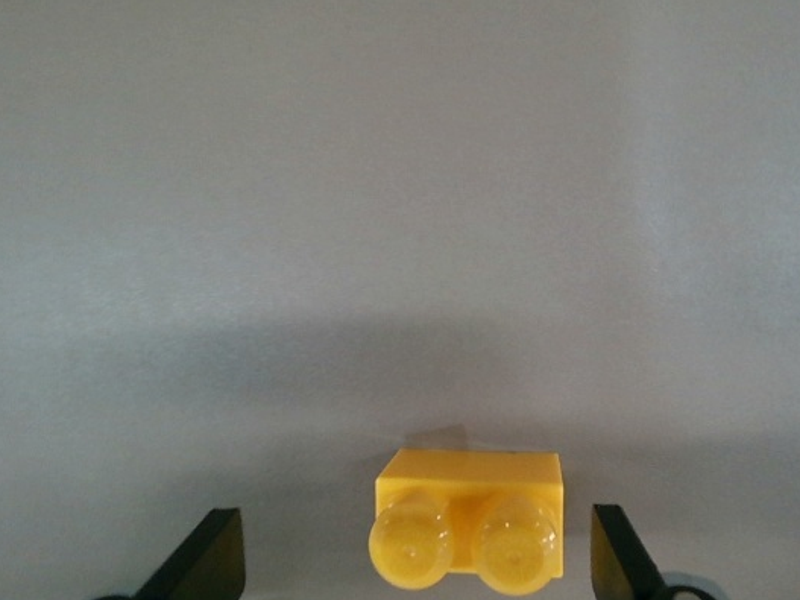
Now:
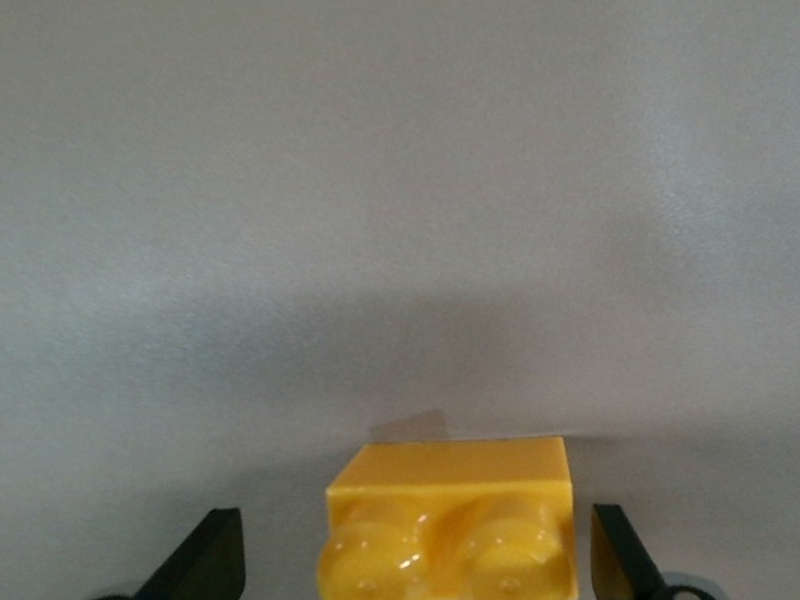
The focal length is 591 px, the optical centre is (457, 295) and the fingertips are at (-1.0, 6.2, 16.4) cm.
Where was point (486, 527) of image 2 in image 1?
[497, 514]
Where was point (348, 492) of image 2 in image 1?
[391, 482]
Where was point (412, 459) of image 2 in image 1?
[439, 462]
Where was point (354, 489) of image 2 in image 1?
[396, 480]
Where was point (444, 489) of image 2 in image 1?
[465, 485]
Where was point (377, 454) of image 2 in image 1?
[411, 456]
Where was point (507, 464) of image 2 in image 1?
[514, 469]
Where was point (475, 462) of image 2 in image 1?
[489, 467]
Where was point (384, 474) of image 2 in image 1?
[418, 471]
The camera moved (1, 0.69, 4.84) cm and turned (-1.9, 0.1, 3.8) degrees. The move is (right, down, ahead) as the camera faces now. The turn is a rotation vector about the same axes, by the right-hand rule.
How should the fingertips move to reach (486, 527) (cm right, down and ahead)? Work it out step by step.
Same point in image 1: (497, 514)
Lens distortion: small
With the camera's turn undone = (497, 514) rotated by (1.9, -0.1, -3.8) degrees = (509, 489)
Disparity in y = 489 - 527 = -38 px
Pixels from centre = 489 - 295 = 194 px
Depth = (focal length * move down - pixels from centre * move ahead) / disparity = (591 * 0.69 - 194 * 4.84) / (-38) = (407.79 - 938.96) / (-38) = -531.17 / (-38) = 14.0 cm
Right of the camera = (x - centre x) * depth / focal length = (486 - 457) * 14.0 / 591 = 0.7 cm
Down from the camera = (y - centre y) * depth / focal length = (527 - 295) * 14.0 / 591 = 5.5 cm
From the fingertips = (right, down, depth) - fingertips = (0.7, 5.5, 14.0) - (-1.0, 6.2, 16.4) = (1.7, -0.7, -2.4) cm
Between the fingers? yes
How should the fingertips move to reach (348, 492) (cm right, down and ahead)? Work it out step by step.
Same point in image 1: (391, 482)
Lens distortion: small
With the camera's turn undone = (391, 482) rotated by (1.9, -0.1, -3.8) degrees = (402, 465)
Disparity in x = 402 - 348 = 54 px
Pixels from centre = 402 - 457 = -55 px
Depth = (focal length * move right - pixels from centre * move ahead) / disparity = (591 * 1 - (-55) * 4.84) / 54 = (591 - (-266.2)) / 54 = 857.2 / 54 = 15.9 cm
Right of the camera = (x - centre x) * depth / focal length = (348 - 457) * 15.9 / 591 = -2.9 cm
Down from the camera = (y - centre y) * depth / focal length = (492 - 295) * 15.9 / 591 = 5.3 cm
From the fingertips = (right, down, depth) - fingertips = (-2.9, 5.3, 15.9) - (-1.0, 6.2, 16.4) = (-1.9, -0.9, -0.5) cm
Between the fingers? yes
